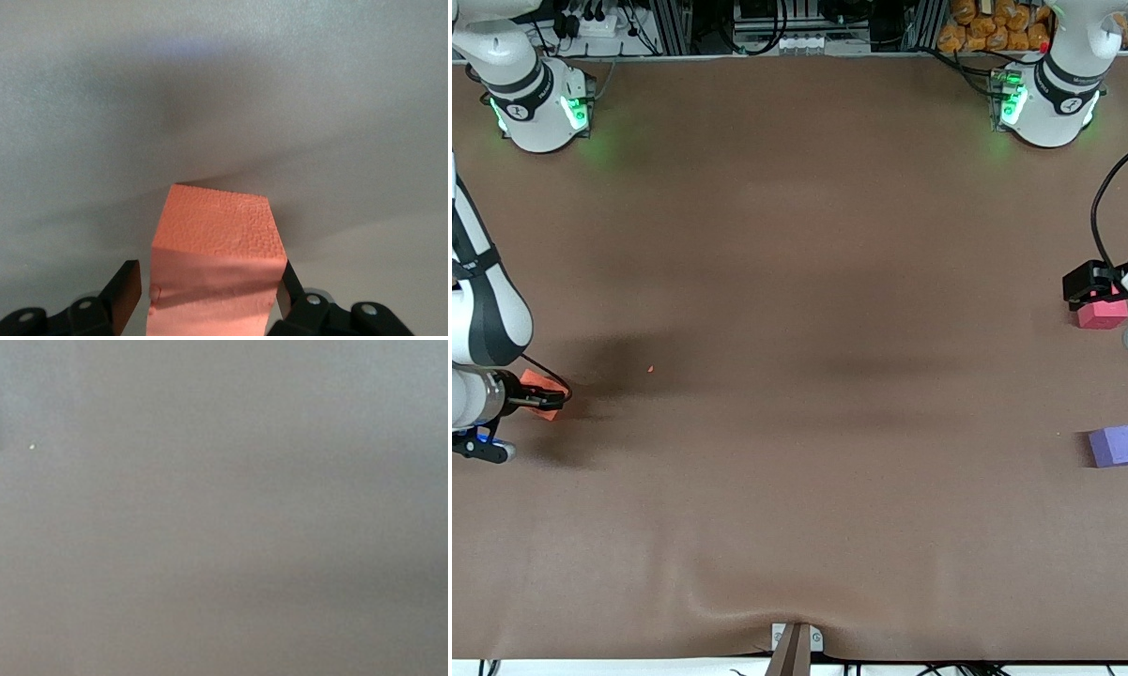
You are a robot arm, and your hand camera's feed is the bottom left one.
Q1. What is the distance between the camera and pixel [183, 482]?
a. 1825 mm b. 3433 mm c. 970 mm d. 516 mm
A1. d

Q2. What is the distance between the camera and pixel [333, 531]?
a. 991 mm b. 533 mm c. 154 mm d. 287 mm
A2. b

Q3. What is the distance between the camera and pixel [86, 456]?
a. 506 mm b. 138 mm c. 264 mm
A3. a

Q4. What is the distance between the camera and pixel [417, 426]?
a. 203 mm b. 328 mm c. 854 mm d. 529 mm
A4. d

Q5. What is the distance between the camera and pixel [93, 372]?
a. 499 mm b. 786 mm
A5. a

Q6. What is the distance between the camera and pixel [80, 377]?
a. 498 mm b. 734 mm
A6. a

